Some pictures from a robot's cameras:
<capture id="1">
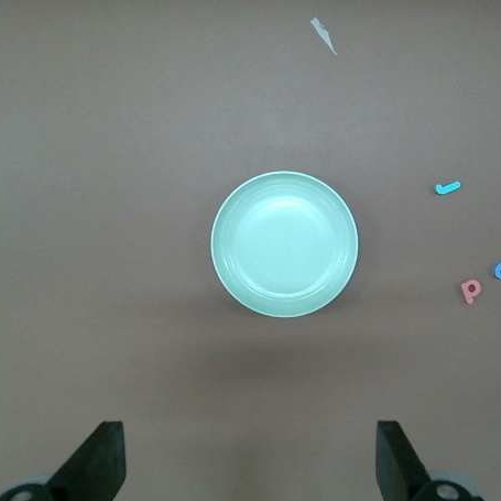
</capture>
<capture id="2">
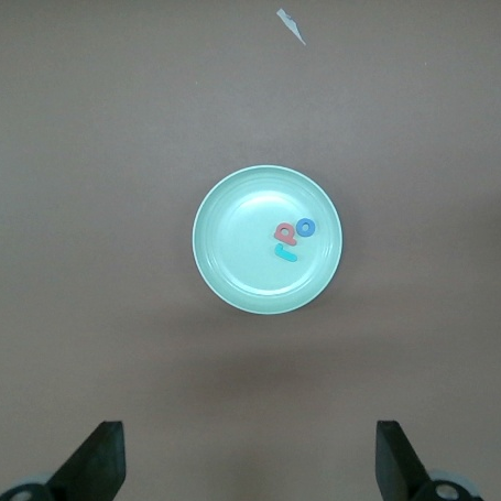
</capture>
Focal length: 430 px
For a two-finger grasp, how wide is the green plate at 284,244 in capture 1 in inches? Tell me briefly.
Best guess: 7.8 in.
